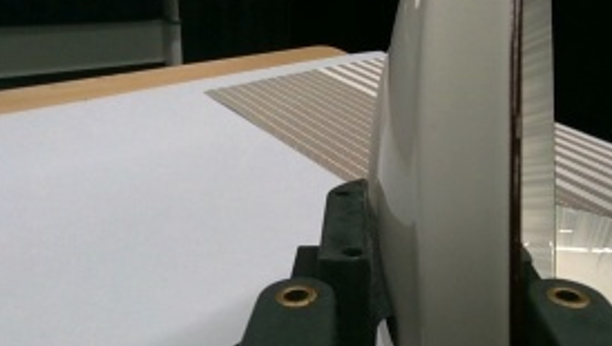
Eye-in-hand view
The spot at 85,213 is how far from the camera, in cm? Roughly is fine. 31 centimetres
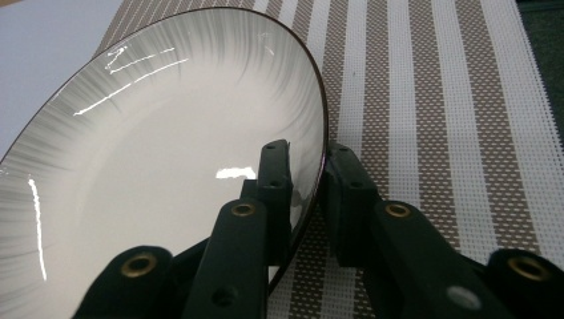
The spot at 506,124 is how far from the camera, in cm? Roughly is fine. 11 centimetres
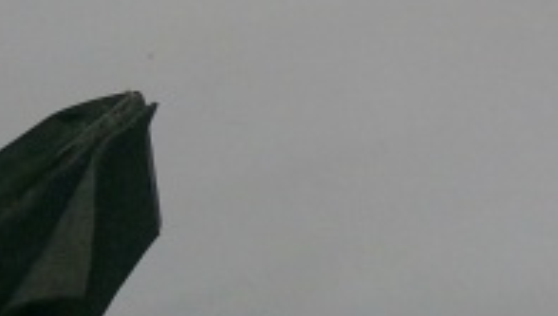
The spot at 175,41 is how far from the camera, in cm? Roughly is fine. 30 centimetres
